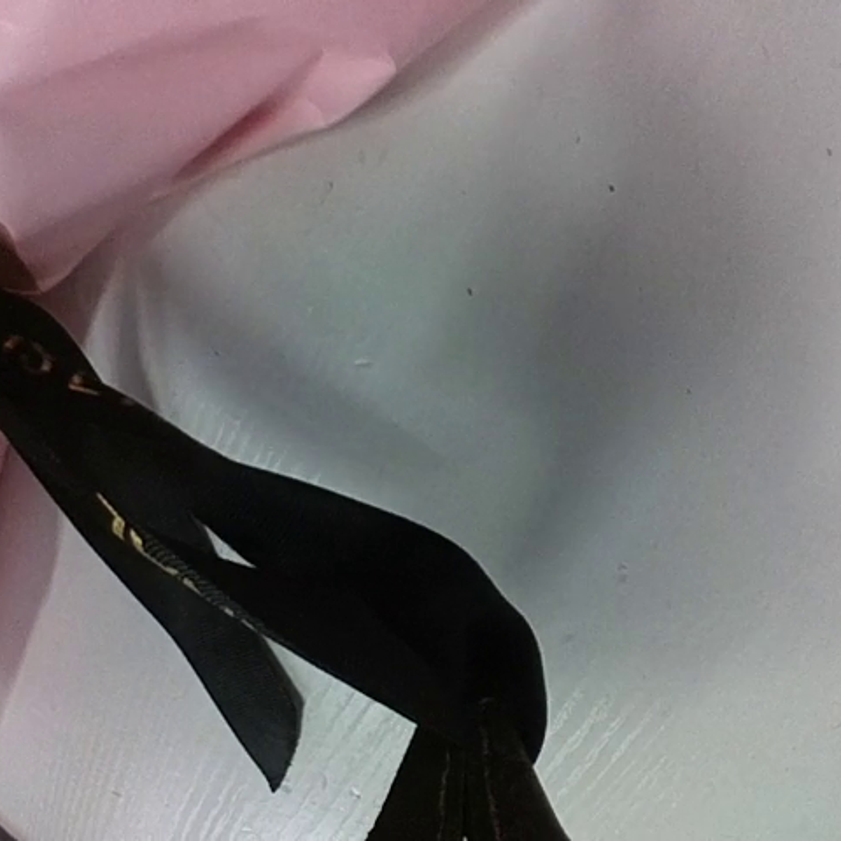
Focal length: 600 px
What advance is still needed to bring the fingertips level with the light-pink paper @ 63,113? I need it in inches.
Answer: Approx. 0.5 in
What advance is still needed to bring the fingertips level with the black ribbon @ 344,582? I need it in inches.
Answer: Approx. 1.0 in
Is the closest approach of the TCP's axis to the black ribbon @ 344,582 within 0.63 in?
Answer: No
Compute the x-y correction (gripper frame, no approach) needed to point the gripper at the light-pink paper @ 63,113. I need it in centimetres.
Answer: Left 5.6 cm, up 9.7 cm
